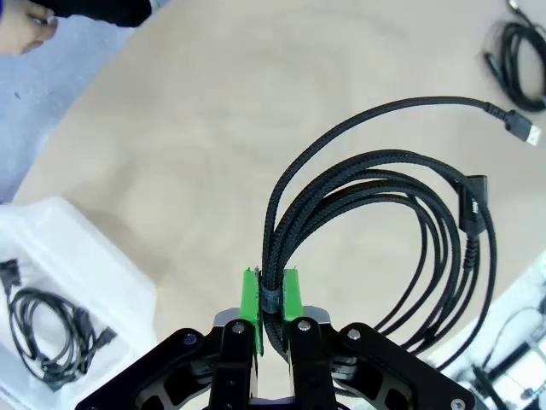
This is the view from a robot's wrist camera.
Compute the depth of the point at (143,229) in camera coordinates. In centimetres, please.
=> The camera is 31.4 centimetres from the point at (143,229).
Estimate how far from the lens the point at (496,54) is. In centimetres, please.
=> Estimated at 26.5 centimetres.
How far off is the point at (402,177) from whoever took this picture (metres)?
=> About 0.137 metres.
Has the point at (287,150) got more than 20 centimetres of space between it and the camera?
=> Yes
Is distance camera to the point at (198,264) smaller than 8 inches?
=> No
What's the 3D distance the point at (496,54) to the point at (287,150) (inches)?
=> About 11.3 inches, straight-line.
